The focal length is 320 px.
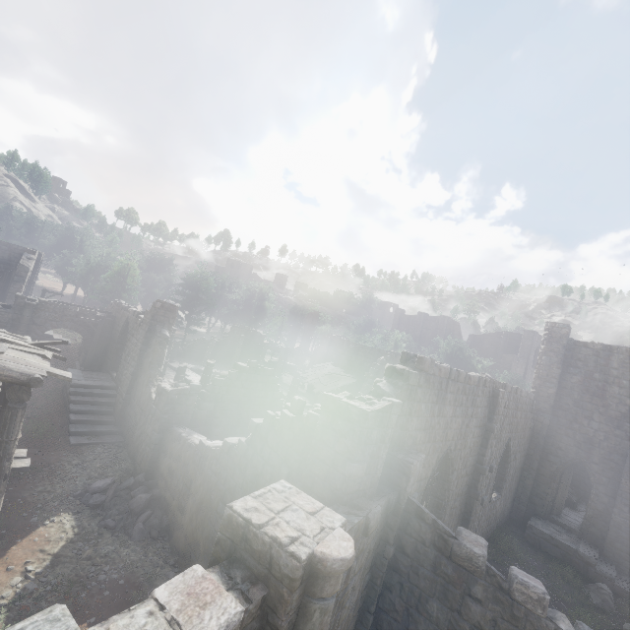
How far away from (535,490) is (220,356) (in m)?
31.0

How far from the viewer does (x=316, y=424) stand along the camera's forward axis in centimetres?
781

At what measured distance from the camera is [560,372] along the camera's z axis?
20.2 metres

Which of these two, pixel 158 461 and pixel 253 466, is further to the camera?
pixel 158 461

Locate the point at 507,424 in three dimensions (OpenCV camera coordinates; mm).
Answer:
(9861, 5624, 16141)

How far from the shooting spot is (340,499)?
6.62 metres

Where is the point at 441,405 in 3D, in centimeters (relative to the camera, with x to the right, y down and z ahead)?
(407, 290, 1013)

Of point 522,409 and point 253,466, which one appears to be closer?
point 253,466

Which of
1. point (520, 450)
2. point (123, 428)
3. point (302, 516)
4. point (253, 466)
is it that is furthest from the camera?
point (520, 450)

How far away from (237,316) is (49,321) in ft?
123

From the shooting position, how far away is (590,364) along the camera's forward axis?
64.5 ft

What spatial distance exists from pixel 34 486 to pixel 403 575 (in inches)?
528

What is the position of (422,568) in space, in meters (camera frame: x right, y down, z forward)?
(2.56, 6.01, 7.47)

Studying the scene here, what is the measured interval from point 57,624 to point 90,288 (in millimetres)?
59046

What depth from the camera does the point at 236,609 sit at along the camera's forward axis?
320 centimetres

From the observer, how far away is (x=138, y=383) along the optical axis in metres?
17.3

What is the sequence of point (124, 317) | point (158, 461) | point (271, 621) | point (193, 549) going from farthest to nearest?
point (124, 317) > point (158, 461) > point (193, 549) > point (271, 621)

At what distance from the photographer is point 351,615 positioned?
23.2 ft

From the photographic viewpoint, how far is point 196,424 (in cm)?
1504

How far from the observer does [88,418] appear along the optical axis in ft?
55.0

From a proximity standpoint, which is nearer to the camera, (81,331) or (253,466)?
(253,466)

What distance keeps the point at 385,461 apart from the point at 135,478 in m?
11.2

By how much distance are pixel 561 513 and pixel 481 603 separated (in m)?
20.2
